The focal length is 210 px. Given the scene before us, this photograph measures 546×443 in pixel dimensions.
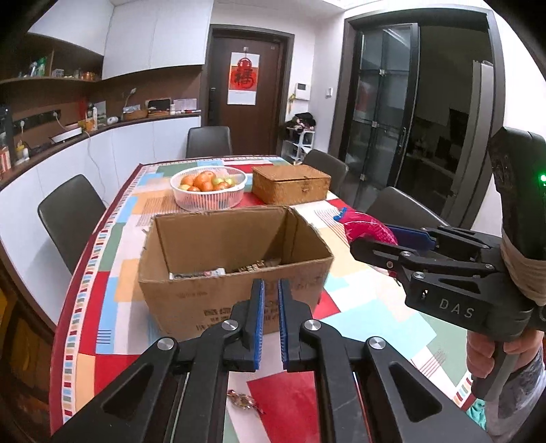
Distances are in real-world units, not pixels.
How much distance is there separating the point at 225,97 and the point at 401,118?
184.4cm

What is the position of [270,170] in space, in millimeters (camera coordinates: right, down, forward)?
(-1, -210, 702)

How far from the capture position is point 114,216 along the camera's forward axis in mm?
529

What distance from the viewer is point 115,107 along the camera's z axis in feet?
4.692

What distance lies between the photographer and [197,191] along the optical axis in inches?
22.66

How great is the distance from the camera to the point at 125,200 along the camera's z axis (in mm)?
631

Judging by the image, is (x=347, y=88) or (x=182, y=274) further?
(x=347, y=88)

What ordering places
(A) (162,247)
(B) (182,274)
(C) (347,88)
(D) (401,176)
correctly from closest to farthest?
(A) (162,247)
(B) (182,274)
(D) (401,176)
(C) (347,88)

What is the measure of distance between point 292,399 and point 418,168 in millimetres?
3527

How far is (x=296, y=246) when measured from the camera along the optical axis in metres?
0.355

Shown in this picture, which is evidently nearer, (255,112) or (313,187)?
(313,187)

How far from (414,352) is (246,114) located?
2.590m

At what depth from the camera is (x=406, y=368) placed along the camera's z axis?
5.0 centimetres

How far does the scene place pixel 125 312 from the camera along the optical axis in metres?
0.294

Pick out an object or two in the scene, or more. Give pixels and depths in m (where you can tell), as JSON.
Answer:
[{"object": "foil-wrapped candy", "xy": [244, 401], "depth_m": 0.210}, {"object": "patchwork tablecloth", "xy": [102, 306], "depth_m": 0.287}, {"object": "cardboard box", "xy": [235, 269]}]

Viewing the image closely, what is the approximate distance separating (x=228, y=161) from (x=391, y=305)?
104.0cm

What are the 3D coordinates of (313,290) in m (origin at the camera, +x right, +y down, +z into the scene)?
(0.056, 0.078, 0.269)

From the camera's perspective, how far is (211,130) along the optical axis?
1592mm
